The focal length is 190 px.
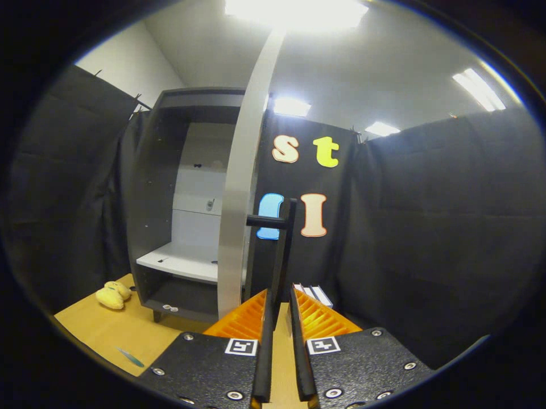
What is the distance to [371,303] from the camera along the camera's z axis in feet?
2.359

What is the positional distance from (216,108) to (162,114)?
201 mm

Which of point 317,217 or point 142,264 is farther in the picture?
point 317,217

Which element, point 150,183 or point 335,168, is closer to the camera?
point 150,183

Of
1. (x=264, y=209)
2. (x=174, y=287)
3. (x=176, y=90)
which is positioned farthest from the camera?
(x=264, y=209)

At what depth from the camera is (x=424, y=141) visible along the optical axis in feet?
2.127

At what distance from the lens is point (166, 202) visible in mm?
664

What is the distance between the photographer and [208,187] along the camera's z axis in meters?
0.744

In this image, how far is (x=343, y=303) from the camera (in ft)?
2.834

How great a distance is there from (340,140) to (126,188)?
4.480 ft

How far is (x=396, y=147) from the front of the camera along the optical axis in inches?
31.67

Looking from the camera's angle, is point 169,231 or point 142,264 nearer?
point 142,264

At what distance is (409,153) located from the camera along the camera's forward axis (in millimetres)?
728

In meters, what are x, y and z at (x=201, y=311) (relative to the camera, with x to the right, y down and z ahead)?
(-0.248, 0.412, 0.499)

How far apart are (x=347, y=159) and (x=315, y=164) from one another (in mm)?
209

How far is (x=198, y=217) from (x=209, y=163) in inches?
10.42

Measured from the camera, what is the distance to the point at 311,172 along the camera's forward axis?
1.025m

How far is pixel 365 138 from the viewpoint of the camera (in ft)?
3.490

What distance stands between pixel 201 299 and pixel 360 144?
4.123ft

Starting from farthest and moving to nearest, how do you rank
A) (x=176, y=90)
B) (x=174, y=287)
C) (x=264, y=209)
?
1. (x=264, y=209)
2. (x=174, y=287)
3. (x=176, y=90)

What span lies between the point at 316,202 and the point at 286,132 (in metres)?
0.507

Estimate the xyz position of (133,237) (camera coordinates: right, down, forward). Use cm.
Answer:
(-42.8, 10.8, 44.6)

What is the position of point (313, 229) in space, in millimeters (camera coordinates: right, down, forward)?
(224, 162, 1016)
